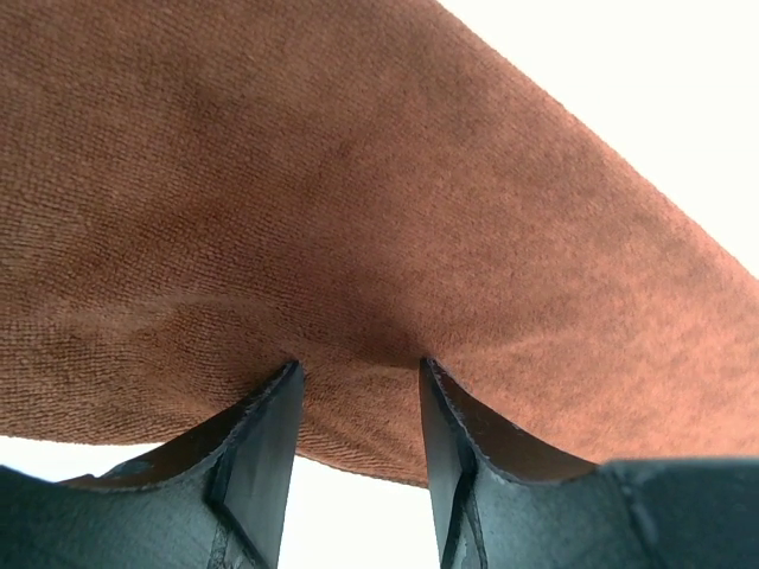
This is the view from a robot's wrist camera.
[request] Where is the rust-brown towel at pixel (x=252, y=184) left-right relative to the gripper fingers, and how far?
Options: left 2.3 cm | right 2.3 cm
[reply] left 2.3 cm
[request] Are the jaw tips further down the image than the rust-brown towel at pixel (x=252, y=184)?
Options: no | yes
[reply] yes
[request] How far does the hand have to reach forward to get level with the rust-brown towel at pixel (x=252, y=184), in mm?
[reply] 10 mm
